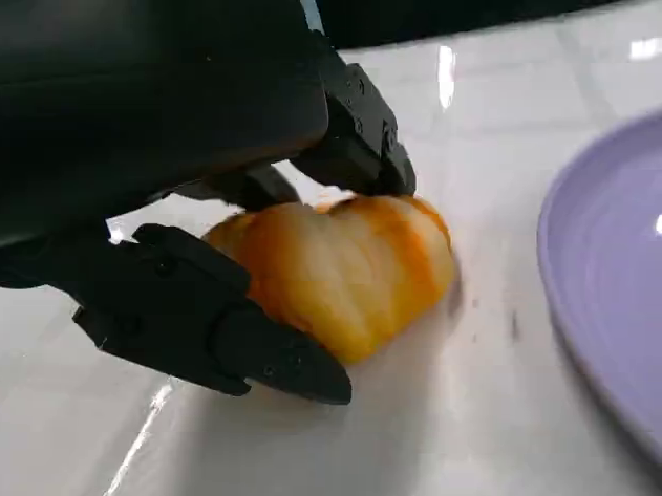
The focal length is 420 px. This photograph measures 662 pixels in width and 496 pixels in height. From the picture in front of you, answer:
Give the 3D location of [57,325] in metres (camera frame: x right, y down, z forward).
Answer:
(-0.139, 0.040, 0.209)

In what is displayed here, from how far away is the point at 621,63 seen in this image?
0.852ft

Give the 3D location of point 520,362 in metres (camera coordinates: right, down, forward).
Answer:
(0.062, 0.038, 0.134)

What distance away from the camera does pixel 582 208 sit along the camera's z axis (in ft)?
0.507

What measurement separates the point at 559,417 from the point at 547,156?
140mm

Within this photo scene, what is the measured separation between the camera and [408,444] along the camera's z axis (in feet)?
0.408

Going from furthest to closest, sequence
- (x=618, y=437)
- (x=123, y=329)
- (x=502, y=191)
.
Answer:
1. (x=502, y=191)
2. (x=618, y=437)
3. (x=123, y=329)

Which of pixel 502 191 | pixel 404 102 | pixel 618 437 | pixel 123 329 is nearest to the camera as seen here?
pixel 123 329

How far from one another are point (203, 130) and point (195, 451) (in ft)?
0.388

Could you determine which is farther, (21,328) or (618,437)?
(21,328)

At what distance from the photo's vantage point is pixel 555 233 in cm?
14.3

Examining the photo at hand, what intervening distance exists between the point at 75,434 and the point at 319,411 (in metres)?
0.098

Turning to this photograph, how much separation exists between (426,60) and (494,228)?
0.217 m

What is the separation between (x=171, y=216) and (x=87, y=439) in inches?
5.51

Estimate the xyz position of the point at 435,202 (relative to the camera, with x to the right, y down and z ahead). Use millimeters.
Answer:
(52, -22, 205)

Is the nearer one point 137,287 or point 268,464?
point 137,287

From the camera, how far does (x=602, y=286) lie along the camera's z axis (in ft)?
0.447

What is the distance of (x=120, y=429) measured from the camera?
155 millimetres

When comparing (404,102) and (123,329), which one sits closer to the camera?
(123,329)

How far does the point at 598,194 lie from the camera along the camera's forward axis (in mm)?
158

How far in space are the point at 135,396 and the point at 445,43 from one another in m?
0.356

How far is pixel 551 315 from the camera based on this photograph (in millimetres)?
144

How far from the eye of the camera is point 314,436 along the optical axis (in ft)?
0.439
